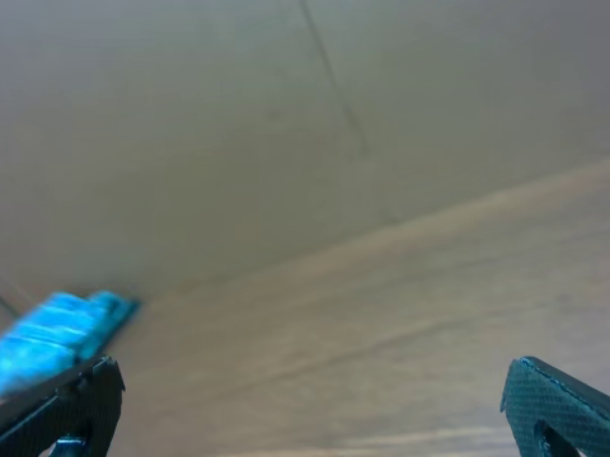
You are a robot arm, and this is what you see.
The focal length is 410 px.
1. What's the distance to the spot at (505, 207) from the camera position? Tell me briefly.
About 532 millimetres from the camera.
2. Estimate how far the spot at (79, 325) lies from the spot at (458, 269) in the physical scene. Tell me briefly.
My estimate is 632 millimetres.
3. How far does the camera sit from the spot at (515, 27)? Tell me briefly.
It's 484 millimetres away.
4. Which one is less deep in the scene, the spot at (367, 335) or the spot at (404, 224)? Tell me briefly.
The spot at (367, 335), I think.
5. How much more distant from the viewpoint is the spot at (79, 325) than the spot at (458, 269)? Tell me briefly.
It's 260 millimetres farther away.
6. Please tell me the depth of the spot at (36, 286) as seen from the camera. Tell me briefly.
It's roughly 900 millimetres from the lens.
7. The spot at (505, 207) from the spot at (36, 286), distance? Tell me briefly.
That's roughly 935 millimetres.
